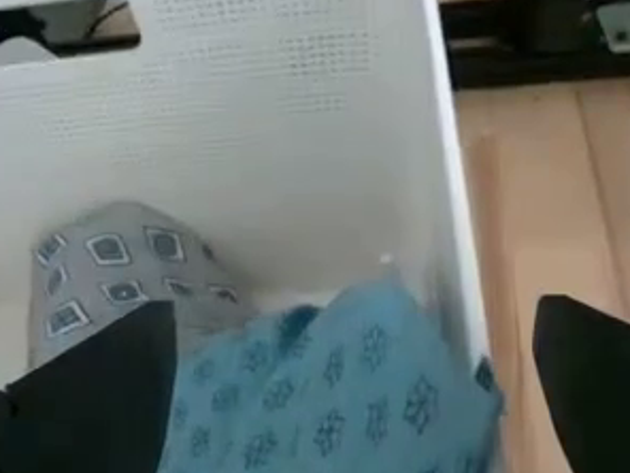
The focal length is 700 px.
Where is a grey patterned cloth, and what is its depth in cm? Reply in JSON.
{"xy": [124, 258], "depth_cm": 31.8}
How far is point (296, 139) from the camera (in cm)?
30.0
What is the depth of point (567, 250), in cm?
38.1
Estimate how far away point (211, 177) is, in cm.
31.9
